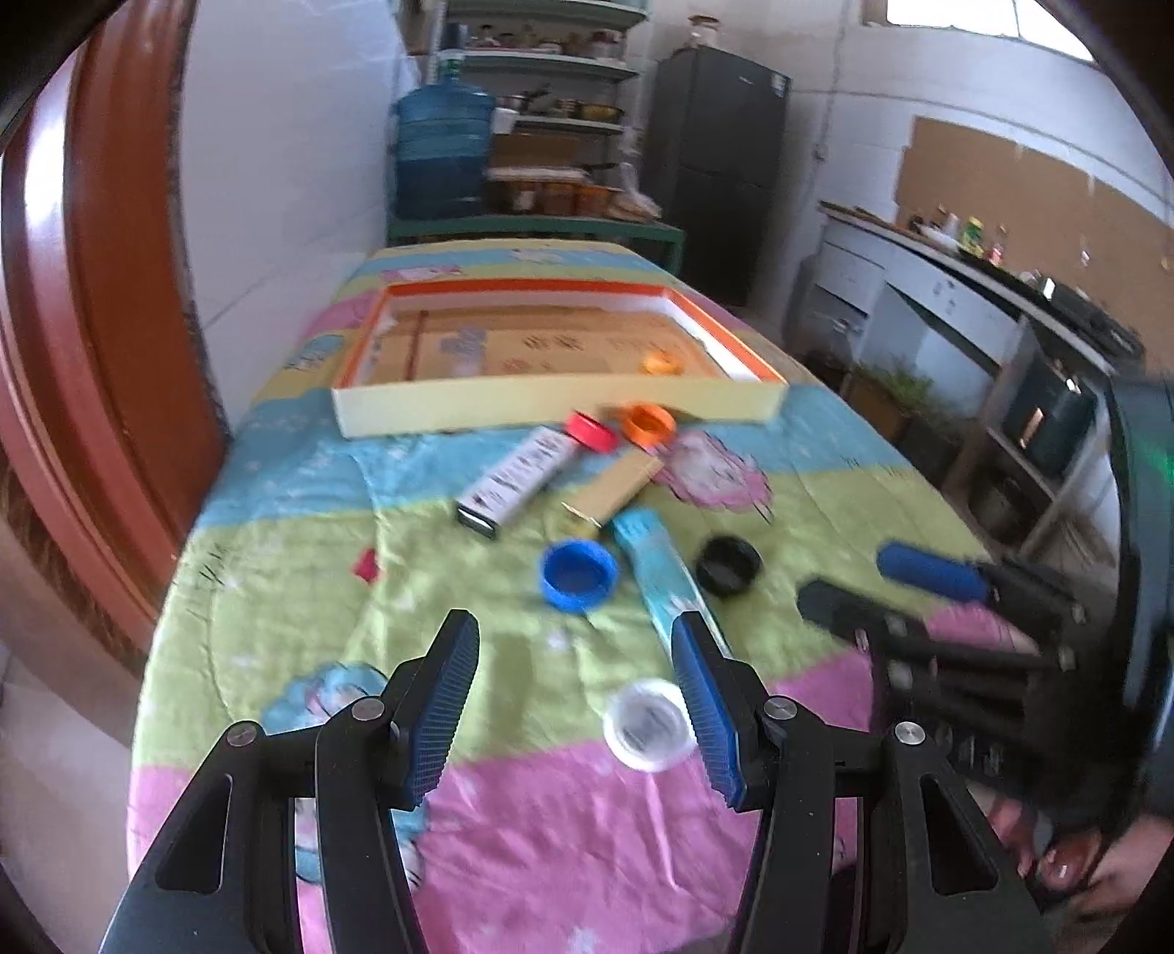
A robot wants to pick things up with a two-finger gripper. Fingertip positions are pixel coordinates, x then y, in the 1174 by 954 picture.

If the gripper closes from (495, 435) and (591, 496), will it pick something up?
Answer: No

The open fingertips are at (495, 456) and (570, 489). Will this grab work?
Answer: Yes

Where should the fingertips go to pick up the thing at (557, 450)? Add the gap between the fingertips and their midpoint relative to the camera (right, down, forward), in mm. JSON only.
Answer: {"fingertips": [[495, 456], [576, 484]], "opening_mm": 48, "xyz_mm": [-24, -18, 238]}

